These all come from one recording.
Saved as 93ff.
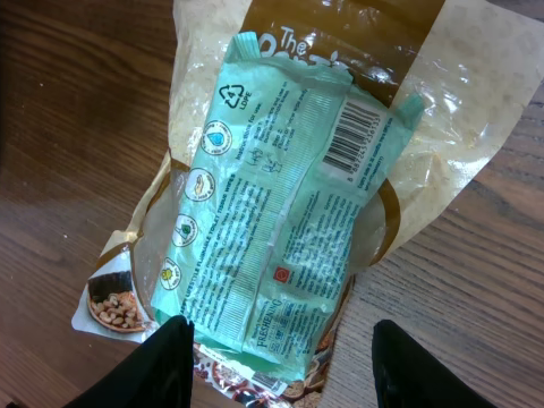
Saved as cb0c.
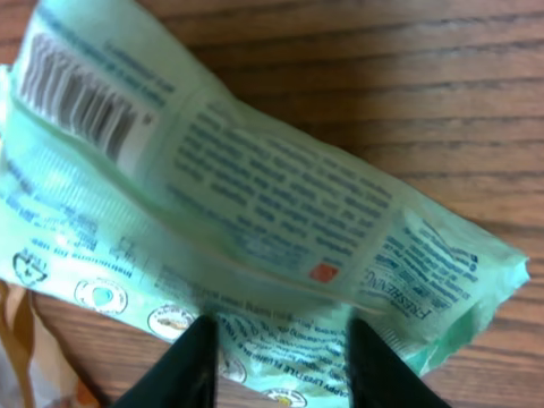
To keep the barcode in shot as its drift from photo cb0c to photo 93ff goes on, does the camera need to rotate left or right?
right
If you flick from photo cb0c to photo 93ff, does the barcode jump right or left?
right
